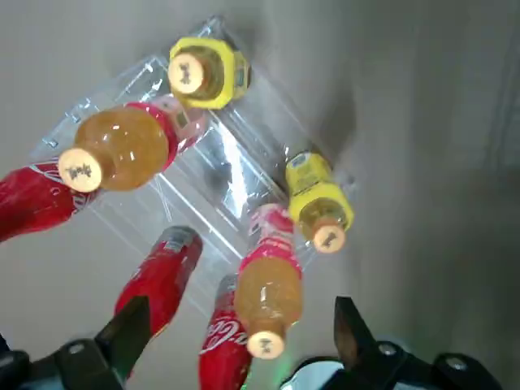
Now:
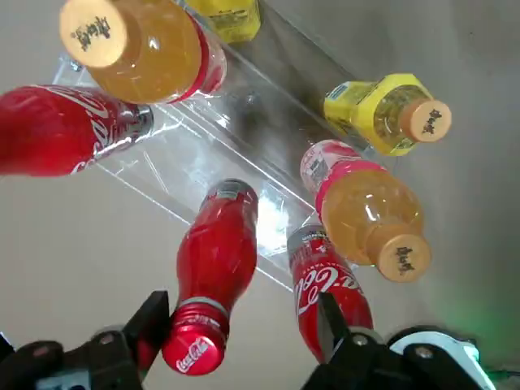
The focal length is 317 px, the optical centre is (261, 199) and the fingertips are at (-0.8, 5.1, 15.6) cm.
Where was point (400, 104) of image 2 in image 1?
[316, 215]
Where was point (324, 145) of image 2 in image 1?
[270, 211]
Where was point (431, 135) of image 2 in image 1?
[327, 248]
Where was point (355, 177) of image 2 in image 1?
[266, 263]
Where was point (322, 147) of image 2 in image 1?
[268, 212]
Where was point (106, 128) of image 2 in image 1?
[84, 198]
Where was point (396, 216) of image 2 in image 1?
[279, 308]
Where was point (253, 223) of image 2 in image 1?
[188, 273]
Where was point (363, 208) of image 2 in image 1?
[261, 292]
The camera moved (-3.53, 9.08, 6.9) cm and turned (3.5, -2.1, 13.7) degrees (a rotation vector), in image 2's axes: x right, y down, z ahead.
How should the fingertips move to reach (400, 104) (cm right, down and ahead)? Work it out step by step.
Same point in image 1: (316, 215)
Lens distortion: small
With the camera's turn undone = (316, 215) rotated by (-3.5, 2.1, -13.7) degrees = (333, 219)
Disparity in y = 219 - 104 = 115 px
Pixels from centre = 219 - 199 = 20 px
Depth = (focal length * move down - pixels from centre * move ahead) / disparity = (317 * 9.08 - 20 * 6.9) / 115 = (2878.36 - 138) / 115 = 2740.36 / 115 = 23.8 cm
Right of the camera ~ 10.6 cm
Down from the camera ~ -7.2 cm
Offset = (right, down, depth) - fingertips = (10.6, -7.2, 23.8) - (-0.8, 5.1, 15.6) = (11.4, -12.3, 8.2) cm
If I closed now, would that point be between the fingertips? no
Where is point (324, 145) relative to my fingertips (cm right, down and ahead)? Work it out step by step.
Same point in image 1: (270, 211)
Lens distortion: small
With the camera's turn undone = (270, 211) rotated by (-3.5, 2.1, -13.7) degrees = (287, 226)
Disparity in y = 226 - 145 = 81 px
Pixels from centre = 226 - 199 = 27 px
Depth = (focal length * move down - pixels from centre * move ahead) / disparity = (317 * 9.08 - 27 * 6.9) / 81 = (2878.36 - 186.3) / 81 = 2692.06 / 81 = 33.2 cm
Right of the camera = (x - centre x) * depth / focal length = (324 - 261) * 33.2 / 317 = 6.6 cm
Down from the camera = (y - centre y) * depth / focal length = (145 - 199) * 33.2 / 317 = -5.7 cm
Offset = (right, down, depth) - fingertips = (6.6, -5.7, 33.2) - (-0.8, 5.1, 15.6) = (7.4, -10.8, 17.6) cm
If I closed now, would that point be between the fingertips? no
